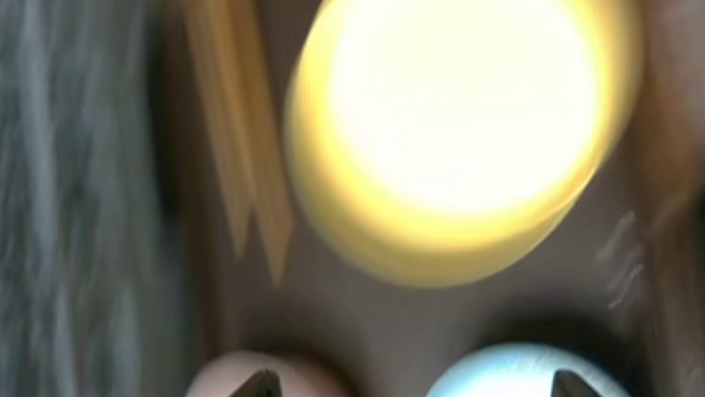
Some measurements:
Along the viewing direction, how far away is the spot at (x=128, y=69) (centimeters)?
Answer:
Around 40.0 cm.
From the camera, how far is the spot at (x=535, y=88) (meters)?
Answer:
Around 0.310 m.
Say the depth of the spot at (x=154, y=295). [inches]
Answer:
Around 15.8 in.
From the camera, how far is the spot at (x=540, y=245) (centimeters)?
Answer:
Around 31.3 cm.
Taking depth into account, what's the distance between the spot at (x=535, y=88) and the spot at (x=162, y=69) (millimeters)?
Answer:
Around 250 mm.
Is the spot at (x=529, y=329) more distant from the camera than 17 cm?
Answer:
Yes.
